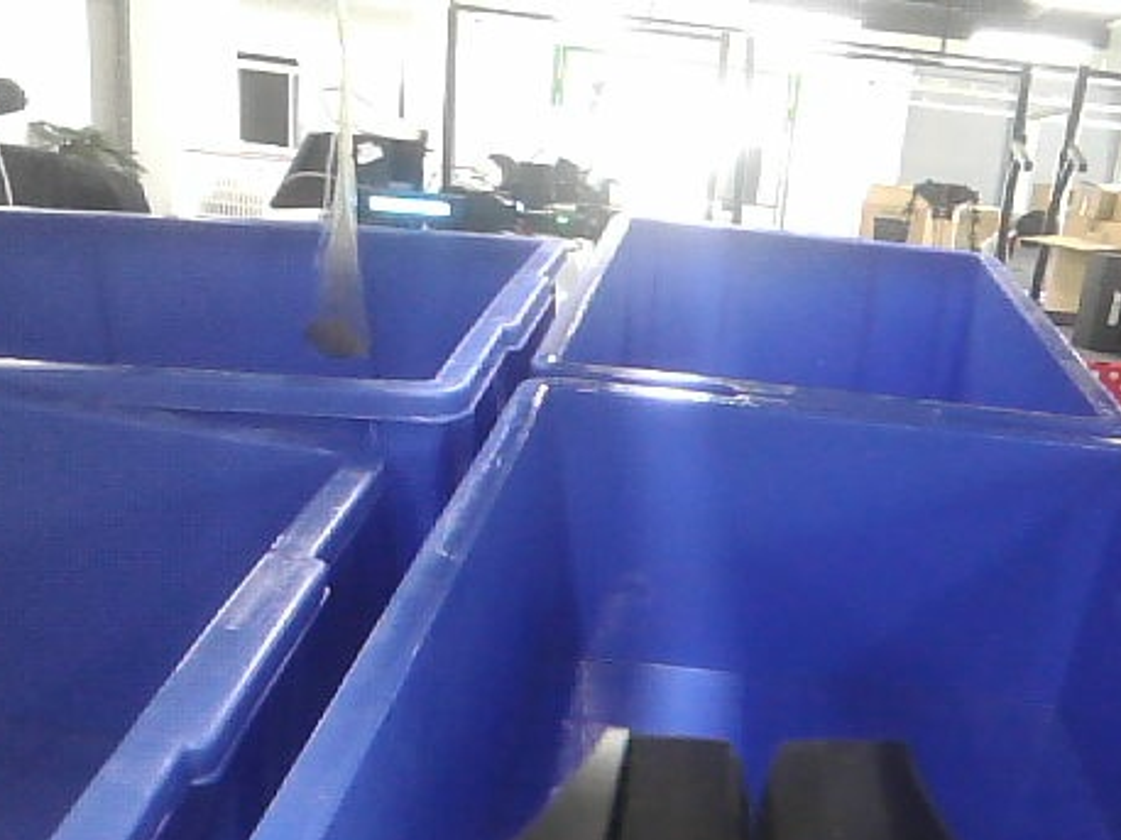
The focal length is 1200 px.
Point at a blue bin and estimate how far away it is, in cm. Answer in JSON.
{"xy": [681, 304], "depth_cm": 109.7}
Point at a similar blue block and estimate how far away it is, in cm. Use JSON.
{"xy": [152, 564], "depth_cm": 55.1}
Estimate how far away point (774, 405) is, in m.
0.65
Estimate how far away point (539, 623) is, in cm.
62.9
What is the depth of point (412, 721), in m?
0.39
